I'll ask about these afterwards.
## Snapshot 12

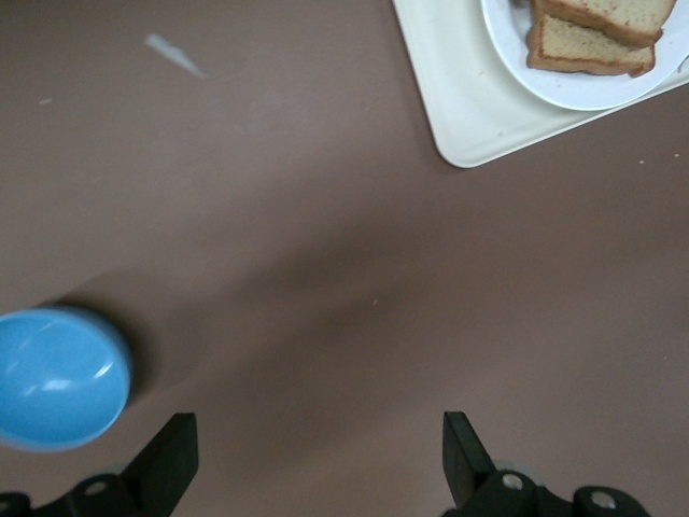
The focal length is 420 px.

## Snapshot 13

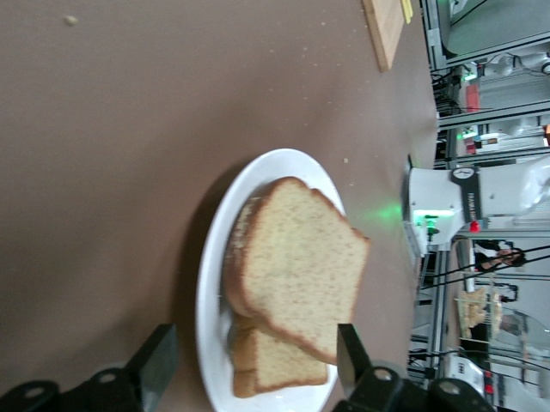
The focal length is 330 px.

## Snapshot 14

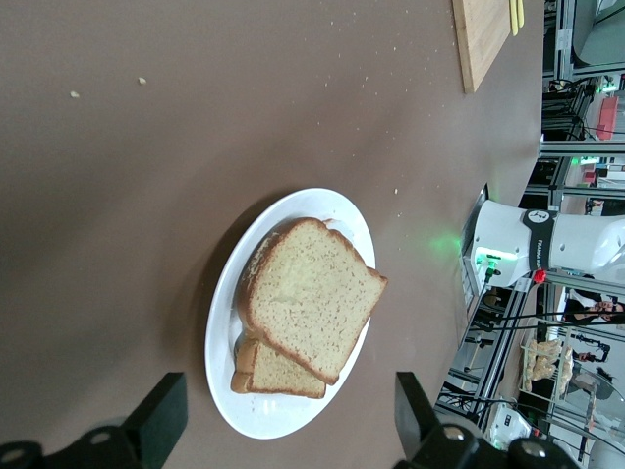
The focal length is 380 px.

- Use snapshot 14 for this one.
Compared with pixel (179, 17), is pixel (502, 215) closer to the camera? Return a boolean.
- false
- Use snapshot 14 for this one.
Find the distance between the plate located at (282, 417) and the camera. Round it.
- 14 inches or so.
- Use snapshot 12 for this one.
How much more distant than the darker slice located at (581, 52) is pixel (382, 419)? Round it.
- 4 inches farther.
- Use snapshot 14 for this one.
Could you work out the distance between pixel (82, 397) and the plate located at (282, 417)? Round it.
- Approximately 7 inches.
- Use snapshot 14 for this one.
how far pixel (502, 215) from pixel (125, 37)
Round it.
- About 30 inches.
